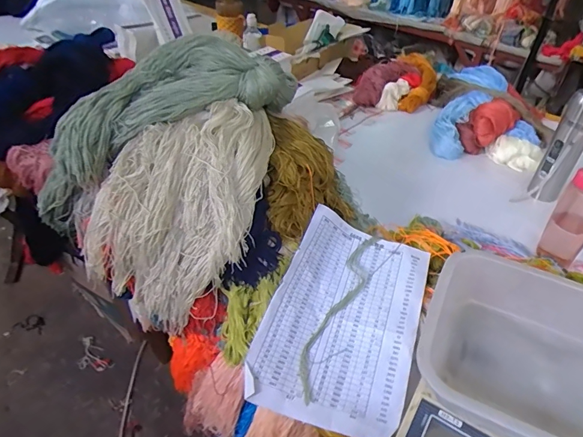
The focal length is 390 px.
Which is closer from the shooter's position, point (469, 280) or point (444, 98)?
point (469, 280)

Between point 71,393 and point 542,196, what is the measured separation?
4.412 ft

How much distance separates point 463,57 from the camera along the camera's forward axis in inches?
87.89

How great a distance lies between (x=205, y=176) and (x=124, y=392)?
0.91 meters

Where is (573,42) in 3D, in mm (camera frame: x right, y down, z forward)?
(1432, -896, 1879)

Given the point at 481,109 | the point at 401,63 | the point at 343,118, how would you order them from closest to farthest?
the point at 481,109
the point at 343,118
the point at 401,63

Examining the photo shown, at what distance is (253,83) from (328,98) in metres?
0.63

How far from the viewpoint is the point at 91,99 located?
0.54 metres

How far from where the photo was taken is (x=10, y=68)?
99.1cm

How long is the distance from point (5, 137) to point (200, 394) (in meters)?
0.69

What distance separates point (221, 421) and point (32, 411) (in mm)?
753

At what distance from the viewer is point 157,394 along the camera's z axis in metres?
1.15

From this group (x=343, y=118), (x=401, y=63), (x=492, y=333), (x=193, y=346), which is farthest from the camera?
(x=401, y=63)

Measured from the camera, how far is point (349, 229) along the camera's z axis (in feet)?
2.03

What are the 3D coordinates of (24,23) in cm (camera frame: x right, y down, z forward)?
(-84.0, -61.8, 129.6)

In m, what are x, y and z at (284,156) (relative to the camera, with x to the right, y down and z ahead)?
(-0.008, -0.088, 0.559)

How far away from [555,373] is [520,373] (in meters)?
0.04

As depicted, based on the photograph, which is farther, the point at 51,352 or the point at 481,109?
the point at 51,352

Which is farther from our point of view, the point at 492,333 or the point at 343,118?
the point at 343,118

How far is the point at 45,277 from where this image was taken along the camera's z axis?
1.47 meters

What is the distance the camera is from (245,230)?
0.52 meters

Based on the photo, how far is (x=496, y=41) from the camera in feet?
6.71

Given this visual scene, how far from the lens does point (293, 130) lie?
606 mm
